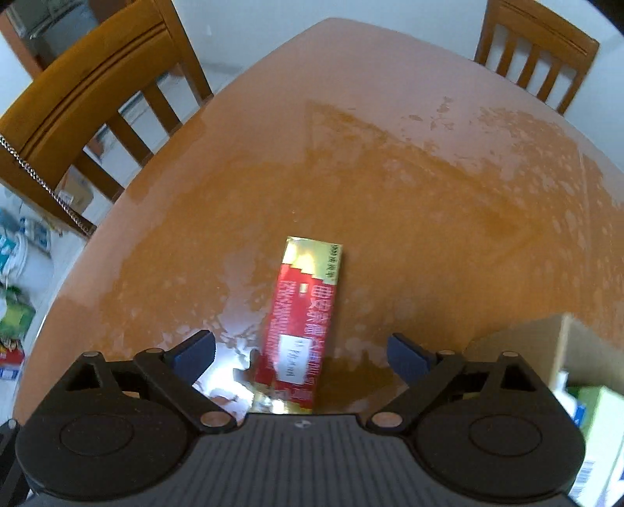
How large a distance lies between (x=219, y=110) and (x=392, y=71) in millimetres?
228

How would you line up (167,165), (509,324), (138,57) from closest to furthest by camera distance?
(509,324)
(167,165)
(138,57)

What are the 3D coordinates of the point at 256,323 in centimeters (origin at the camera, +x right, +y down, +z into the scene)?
(-3.4, 4.2, 20.9)

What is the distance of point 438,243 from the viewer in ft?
0.723

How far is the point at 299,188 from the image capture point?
0.806ft

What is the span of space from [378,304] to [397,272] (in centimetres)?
3.0

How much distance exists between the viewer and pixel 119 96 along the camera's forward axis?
1.113 ft

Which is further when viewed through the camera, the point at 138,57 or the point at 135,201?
the point at 138,57

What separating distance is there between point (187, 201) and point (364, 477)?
260 mm

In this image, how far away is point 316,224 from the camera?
233mm

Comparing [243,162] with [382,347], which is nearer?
[382,347]

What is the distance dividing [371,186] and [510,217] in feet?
0.473

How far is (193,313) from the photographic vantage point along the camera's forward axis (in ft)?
0.706

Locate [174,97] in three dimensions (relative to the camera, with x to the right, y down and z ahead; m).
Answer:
(-0.744, -0.993, 1.372)

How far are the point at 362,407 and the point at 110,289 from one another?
0.239 meters

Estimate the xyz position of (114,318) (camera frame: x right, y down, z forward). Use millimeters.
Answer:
(-168, 46, 217)

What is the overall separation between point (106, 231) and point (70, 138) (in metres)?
0.223

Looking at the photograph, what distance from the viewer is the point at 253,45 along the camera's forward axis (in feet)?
3.686

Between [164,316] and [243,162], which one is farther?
[243,162]

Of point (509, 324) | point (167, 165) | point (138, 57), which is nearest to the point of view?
point (509, 324)

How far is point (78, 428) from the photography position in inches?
1.65

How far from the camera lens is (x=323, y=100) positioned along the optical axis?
0.939ft

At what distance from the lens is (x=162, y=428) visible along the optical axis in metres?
0.050
